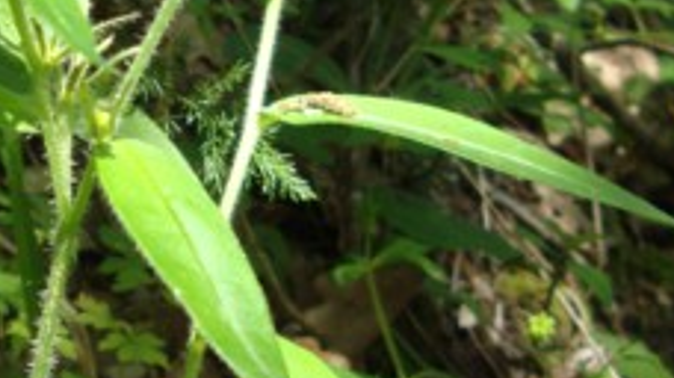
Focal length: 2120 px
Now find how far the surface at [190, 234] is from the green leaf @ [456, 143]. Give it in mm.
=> roughly 87 millimetres
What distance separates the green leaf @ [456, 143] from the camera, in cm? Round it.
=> The green leaf @ [456, 143] sits about 46 centimetres away.
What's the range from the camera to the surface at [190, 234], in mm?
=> I'd estimate 397 millimetres.
